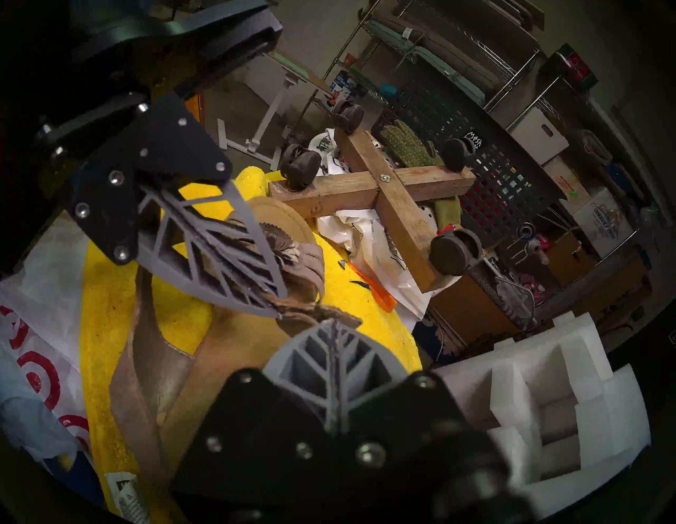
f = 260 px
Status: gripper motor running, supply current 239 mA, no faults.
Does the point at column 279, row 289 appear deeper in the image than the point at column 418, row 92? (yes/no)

No.

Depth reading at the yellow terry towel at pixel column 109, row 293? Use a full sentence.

The distance between the lens and the yellow terry towel at pixel column 109, row 293 is 6.1 inches.

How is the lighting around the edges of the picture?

Dark and shadowy

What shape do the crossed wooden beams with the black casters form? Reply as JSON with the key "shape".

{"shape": "cross"}

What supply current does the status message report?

239 mA

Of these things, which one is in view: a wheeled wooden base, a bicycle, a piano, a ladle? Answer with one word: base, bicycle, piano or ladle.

base

